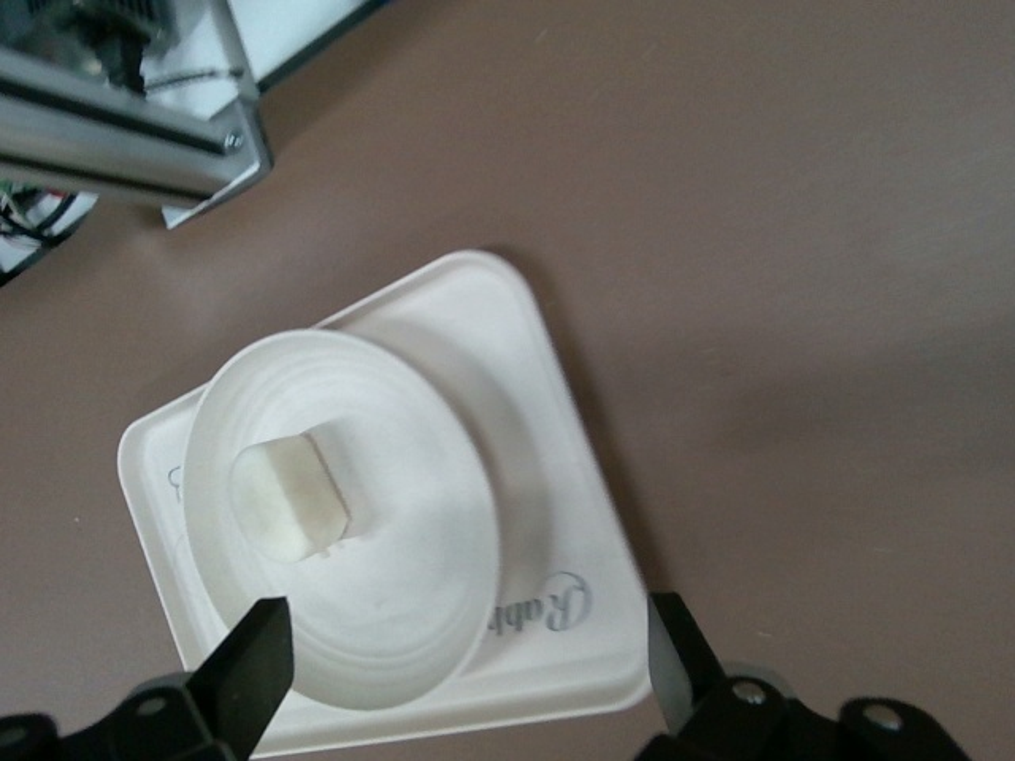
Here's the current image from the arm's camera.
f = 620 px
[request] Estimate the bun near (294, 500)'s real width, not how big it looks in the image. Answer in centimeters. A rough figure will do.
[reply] about 5 centimeters
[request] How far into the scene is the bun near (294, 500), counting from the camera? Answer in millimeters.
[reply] about 297 millimeters
